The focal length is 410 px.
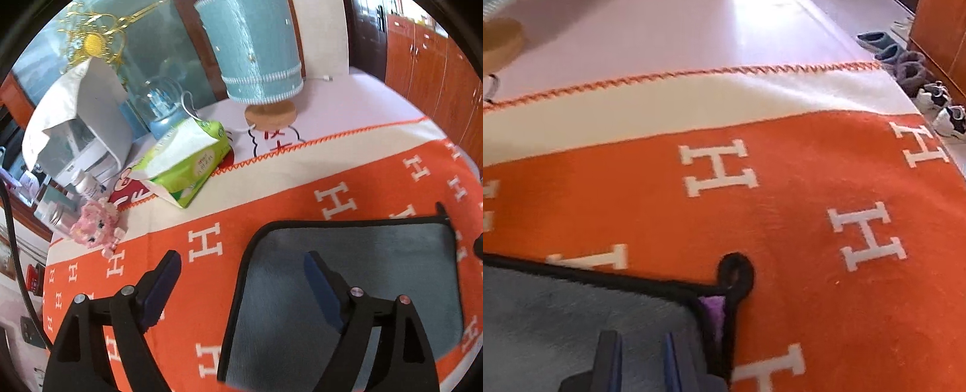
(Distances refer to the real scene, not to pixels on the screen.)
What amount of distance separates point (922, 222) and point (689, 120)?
0.18 m

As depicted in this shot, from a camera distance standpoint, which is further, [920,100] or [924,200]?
[920,100]

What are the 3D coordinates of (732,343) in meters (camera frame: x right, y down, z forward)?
(0.006, 0.071, 0.188)

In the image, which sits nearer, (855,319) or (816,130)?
(855,319)

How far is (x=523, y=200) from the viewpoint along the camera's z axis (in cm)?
24.0

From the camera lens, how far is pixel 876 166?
0.29m

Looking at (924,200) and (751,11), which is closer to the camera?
(924,200)

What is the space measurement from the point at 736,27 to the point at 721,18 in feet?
0.08

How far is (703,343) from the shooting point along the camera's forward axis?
0.18 meters

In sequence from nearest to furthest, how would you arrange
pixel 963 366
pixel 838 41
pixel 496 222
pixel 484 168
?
pixel 963 366
pixel 496 222
pixel 484 168
pixel 838 41

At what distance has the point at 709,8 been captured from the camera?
422 millimetres

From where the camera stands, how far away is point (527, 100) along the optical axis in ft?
1.00

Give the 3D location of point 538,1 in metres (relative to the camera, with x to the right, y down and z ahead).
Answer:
(-0.223, -0.259, 0.437)

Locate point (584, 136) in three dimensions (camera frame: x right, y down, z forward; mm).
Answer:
(-100, -45, 280)

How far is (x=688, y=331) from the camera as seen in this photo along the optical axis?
0.612ft

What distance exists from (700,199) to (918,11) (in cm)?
200.2

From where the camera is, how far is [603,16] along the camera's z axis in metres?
0.40

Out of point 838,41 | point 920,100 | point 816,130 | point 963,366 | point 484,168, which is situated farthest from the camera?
point 920,100

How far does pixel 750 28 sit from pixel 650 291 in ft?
1.01

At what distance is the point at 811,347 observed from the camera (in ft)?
0.66

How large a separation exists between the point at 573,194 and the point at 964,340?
268mm

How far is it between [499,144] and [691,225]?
162mm

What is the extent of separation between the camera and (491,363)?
0.17 metres
